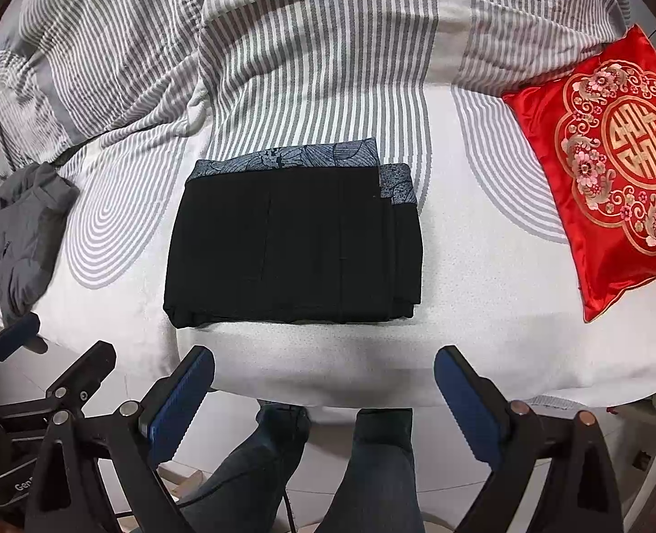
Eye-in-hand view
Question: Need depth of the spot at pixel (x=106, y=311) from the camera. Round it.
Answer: ~0.37 metres

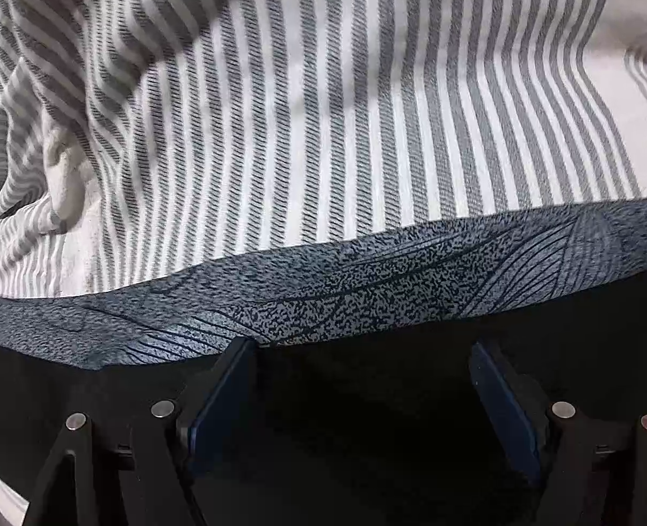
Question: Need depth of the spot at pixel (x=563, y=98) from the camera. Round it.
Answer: ~0.13 metres

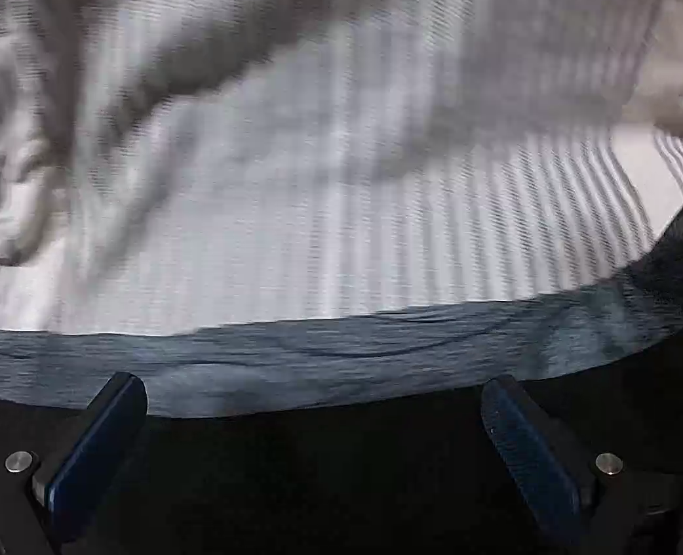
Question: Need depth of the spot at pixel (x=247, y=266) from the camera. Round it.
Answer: ~0.20 metres

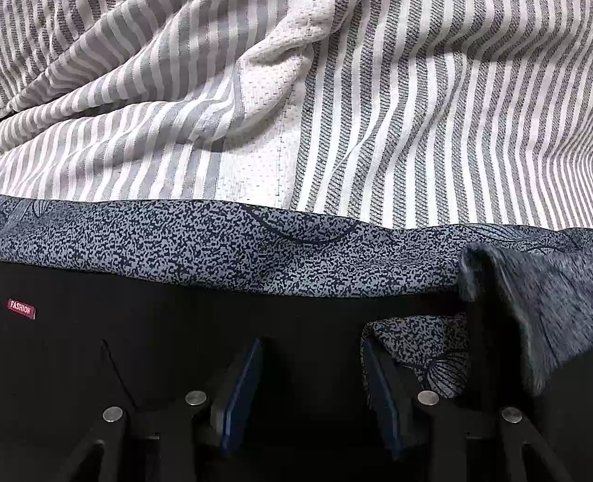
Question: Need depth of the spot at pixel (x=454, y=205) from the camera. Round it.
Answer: ~0.15 metres

